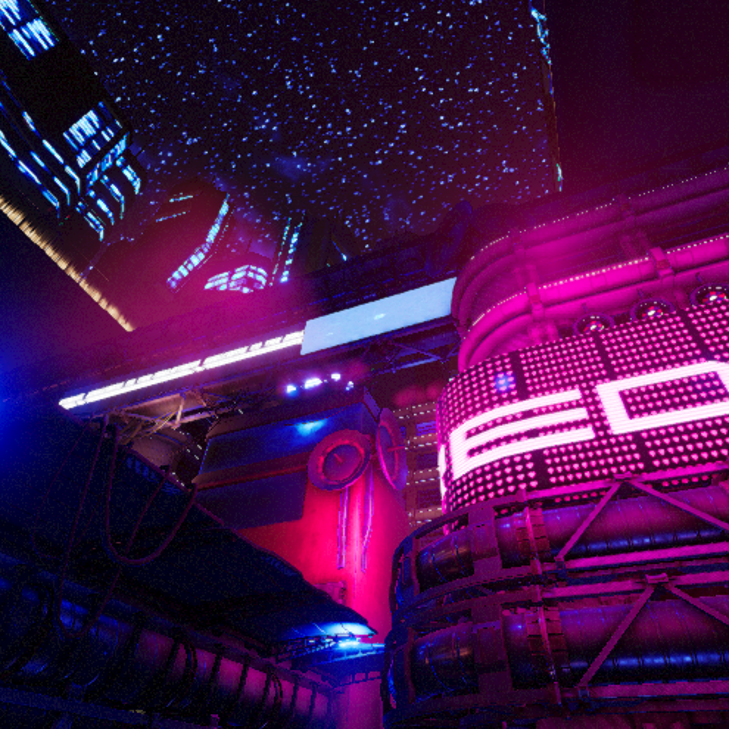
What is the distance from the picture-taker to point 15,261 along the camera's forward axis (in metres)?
76.8

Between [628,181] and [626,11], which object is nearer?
[628,181]

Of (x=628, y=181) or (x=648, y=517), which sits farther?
(x=628, y=181)

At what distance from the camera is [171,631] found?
45.7 feet

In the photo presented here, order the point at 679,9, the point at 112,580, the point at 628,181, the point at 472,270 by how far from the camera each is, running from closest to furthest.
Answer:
1. the point at 112,580
2. the point at 472,270
3. the point at 628,181
4. the point at 679,9

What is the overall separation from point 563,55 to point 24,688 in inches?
2419

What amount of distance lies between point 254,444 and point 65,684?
23569mm

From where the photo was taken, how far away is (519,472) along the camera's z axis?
574 inches

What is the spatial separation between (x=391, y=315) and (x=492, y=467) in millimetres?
20529

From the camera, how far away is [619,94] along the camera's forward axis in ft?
155

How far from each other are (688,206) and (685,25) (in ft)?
101

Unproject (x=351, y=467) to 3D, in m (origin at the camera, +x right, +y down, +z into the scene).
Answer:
(-0.72, 6.10, 27.39)

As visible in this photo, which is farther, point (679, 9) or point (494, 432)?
point (679, 9)

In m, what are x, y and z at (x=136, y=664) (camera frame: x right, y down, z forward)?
(-5.88, 7.79, 12.05)

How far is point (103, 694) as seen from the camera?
444 inches

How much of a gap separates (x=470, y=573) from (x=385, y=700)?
194 inches

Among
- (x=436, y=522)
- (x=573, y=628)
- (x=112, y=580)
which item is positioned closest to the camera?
(x=112, y=580)

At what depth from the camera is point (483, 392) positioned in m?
17.4

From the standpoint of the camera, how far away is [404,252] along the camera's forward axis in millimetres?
36412

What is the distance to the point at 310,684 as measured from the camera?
18.9 metres

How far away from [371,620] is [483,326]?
16.5 m

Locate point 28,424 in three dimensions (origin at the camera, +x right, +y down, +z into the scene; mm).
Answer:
(-5061, 936, 7305)

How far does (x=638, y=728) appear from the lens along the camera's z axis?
10.6 m
